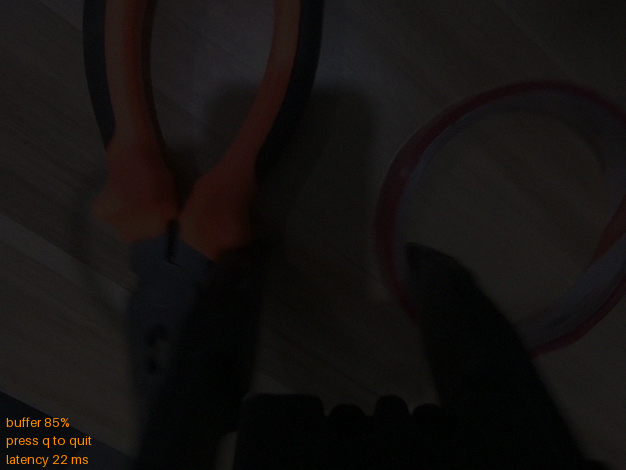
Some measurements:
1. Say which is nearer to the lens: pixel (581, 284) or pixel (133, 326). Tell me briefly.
Pixel (133, 326), it seems.
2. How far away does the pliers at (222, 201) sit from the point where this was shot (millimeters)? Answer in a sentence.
I'd estimate 109 millimetres.
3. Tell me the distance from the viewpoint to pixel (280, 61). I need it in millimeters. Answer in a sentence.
The camera is 107 millimetres from pixel (280, 61).
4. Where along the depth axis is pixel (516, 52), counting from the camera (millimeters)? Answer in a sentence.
It's roughly 124 millimetres from the lens.
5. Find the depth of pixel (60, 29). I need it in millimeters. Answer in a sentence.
It's about 114 millimetres away.
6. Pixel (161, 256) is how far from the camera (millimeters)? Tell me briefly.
110 millimetres, roughly.
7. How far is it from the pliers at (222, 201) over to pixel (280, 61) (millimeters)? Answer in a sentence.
It comes to 42 millimetres.
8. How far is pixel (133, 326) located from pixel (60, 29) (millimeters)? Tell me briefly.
About 91 millimetres, straight-line.
